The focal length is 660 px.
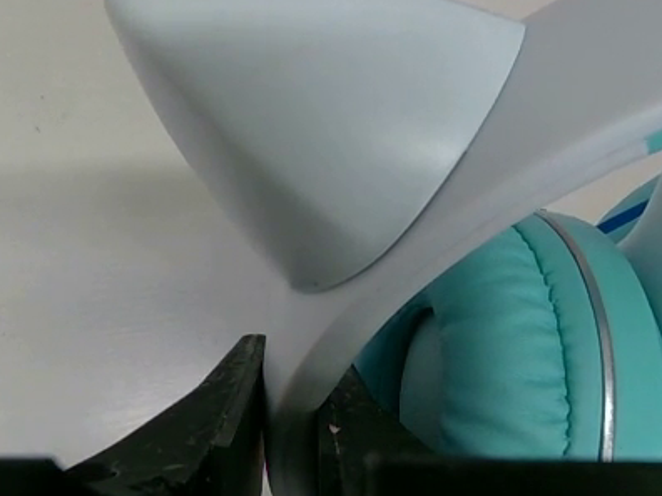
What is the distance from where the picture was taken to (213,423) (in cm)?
9.3

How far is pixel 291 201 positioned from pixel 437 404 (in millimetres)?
46

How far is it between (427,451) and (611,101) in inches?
1.85

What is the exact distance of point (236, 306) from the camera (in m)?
0.379

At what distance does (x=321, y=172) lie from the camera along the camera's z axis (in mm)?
84

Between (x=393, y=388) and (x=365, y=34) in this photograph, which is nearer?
(x=365, y=34)

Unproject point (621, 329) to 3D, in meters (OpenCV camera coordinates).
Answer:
(0.042, 0.012, 0.095)

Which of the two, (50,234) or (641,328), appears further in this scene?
(50,234)

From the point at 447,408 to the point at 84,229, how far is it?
0.267m

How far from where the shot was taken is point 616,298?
0.322 ft

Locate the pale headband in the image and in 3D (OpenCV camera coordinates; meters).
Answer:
(621, 60), at (0.033, -0.021, 0.077)

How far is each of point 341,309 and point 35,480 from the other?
0.056 m

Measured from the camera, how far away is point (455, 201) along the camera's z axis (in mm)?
80

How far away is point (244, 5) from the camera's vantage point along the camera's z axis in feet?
0.267

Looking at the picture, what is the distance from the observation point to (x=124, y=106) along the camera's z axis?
33.4 cm

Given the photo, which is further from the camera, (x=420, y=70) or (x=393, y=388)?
(x=393, y=388)

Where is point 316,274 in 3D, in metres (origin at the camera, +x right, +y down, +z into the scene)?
(-0.002, 0.004, 0.092)

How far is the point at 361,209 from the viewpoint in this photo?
0.278 feet

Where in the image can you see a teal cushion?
(520, 344)
